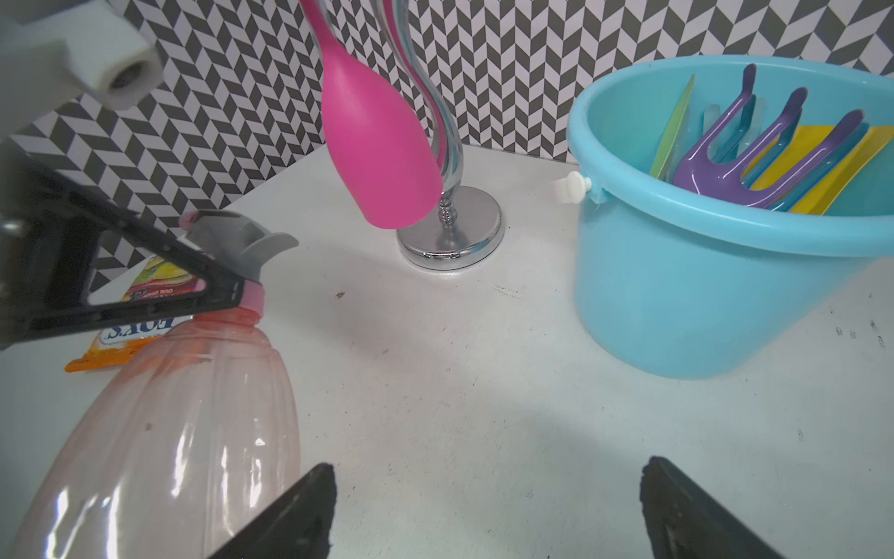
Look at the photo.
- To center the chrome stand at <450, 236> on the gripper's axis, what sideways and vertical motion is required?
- 0.030 metres left; 0.032 metres down
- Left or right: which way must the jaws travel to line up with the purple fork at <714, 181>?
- right
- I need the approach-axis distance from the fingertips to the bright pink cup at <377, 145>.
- around 0.190 metres
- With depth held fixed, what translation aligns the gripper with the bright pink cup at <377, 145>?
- 0.074 metres left; 0.075 metres up
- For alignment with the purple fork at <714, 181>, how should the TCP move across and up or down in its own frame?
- 0.186 metres right; 0.051 metres up
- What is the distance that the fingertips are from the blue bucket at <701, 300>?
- around 0.159 metres
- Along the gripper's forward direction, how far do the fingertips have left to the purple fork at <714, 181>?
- around 0.195 metres
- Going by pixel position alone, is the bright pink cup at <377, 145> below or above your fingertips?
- above
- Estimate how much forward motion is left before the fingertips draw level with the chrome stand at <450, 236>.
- around 0.320 metres
